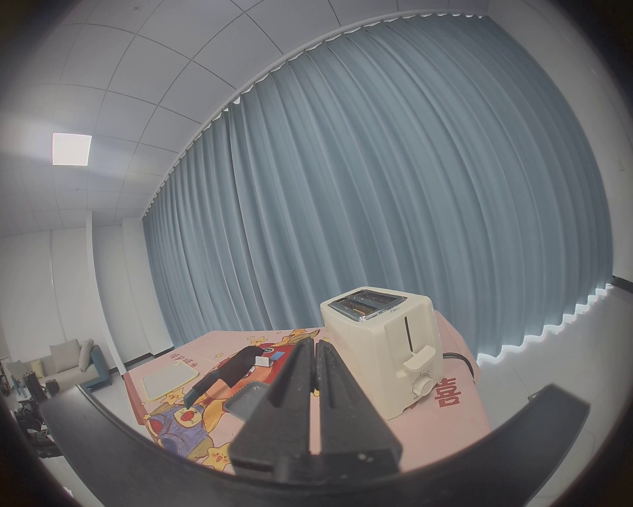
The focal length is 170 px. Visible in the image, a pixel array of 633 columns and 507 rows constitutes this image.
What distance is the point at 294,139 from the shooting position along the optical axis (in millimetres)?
1114

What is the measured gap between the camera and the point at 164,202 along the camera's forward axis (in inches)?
82.75

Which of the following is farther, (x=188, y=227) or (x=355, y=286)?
(x=188, y=227)

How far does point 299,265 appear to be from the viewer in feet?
3.92

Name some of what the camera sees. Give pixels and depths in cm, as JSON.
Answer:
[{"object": "toaster", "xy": [381, 349], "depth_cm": 18.6}]

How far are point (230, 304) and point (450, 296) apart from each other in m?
1.85

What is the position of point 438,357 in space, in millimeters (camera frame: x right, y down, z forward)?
(189, 162, 204)

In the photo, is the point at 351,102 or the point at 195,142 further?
the point at 195,142

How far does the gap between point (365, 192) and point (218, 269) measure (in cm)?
153.4

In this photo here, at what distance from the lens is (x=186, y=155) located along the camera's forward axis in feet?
5.74

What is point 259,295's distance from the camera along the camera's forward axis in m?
1.36

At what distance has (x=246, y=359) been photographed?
424mm

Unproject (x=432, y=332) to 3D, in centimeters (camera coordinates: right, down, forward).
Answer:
(16.9, 11.5, 20.6)

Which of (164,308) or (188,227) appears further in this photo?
(164,308)

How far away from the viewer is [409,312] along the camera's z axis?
0.668ft

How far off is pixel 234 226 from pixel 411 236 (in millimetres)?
1372

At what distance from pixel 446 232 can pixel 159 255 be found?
3.78 m

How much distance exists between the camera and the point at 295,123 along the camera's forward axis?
3.686 ft
